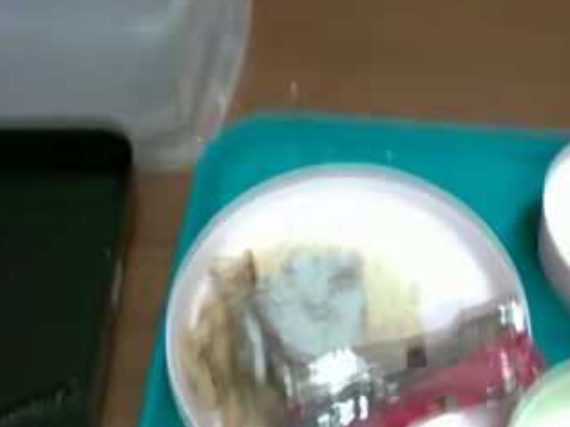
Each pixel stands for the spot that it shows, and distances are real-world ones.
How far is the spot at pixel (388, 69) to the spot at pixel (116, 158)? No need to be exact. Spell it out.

two hundred three millimetres

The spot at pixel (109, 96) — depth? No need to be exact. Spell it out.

three hundred sixty-seven millimetres

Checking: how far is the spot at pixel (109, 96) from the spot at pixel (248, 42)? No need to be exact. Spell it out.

one hundred thirty millimetres

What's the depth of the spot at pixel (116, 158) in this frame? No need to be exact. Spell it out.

three hundred seventy millimetres

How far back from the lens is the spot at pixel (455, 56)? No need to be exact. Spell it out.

four hundred forty-one millimetres

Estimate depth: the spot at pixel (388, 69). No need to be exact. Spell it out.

four hundred thirty-five millimetres

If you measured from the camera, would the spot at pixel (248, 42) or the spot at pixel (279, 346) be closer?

the spot at pixel (279, 346)

